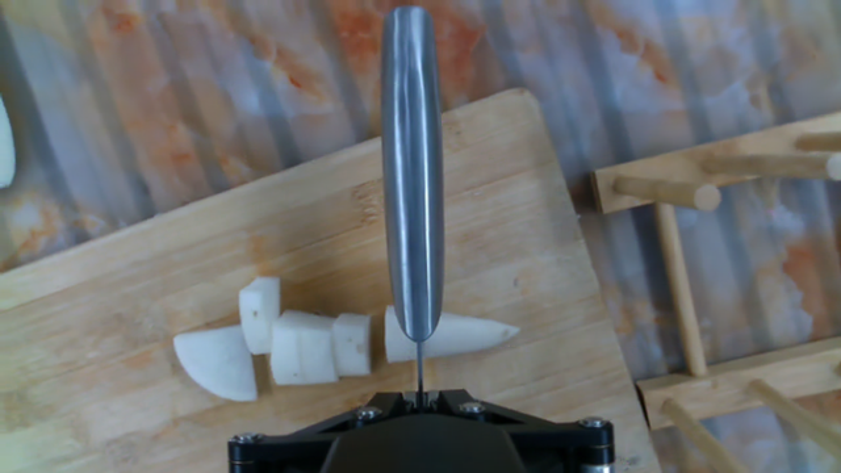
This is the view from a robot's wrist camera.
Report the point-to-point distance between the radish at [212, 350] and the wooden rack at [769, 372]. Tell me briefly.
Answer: Looks like 27.9 cm.
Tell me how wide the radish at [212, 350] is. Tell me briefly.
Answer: I'd say 3.2 cm.
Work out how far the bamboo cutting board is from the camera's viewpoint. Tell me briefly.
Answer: Roughly 31.1 cm.
